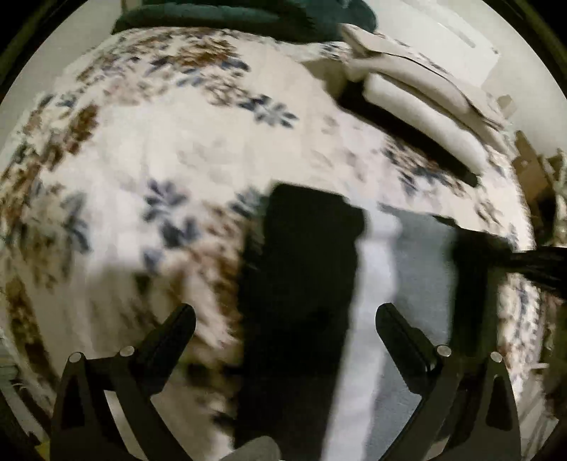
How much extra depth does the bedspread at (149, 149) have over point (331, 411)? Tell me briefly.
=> 2.5 inches farther.
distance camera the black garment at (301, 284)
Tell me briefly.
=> About 6.9 inches from the camera.
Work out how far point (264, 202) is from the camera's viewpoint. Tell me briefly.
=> The camera is 8.3 inches from point (264, 202).
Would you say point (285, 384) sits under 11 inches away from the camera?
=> yes
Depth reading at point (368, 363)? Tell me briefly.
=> The depth is 6.4 inches.
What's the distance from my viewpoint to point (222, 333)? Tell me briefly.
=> Its depth is about 6.4 inches.
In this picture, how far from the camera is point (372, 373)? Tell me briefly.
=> Close to 6.3 inches.
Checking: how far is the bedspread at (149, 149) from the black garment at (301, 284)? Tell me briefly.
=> Close to 9.1 inches.
